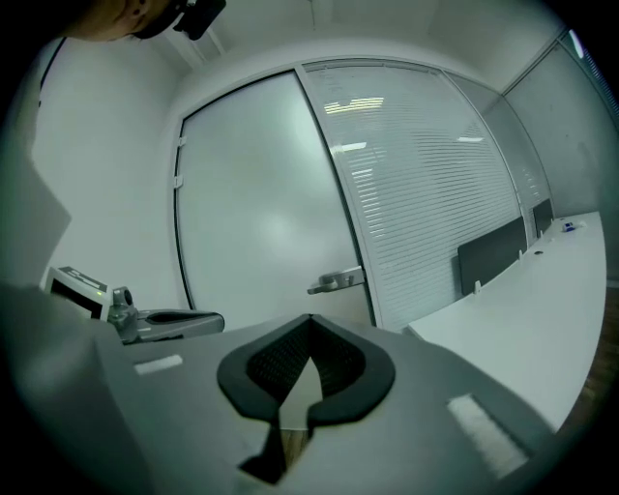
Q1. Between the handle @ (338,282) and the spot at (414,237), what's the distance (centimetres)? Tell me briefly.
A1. Just about 36.2 centimetres.

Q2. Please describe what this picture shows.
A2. A wide-angle view from above a grey gripper shows a closed frosted door, a glazed partition with blinds and a long white desk in an office-like room.

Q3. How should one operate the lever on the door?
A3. Grip the lever firmly, turn it gently until the latch releases, and then move the door slowly.

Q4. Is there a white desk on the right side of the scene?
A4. Yes, there is.

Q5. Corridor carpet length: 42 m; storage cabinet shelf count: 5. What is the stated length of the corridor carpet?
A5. The stated length of the corridor carpet is 42 m.

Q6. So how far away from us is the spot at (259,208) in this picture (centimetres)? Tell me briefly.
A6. Around 59.2 centimetres.

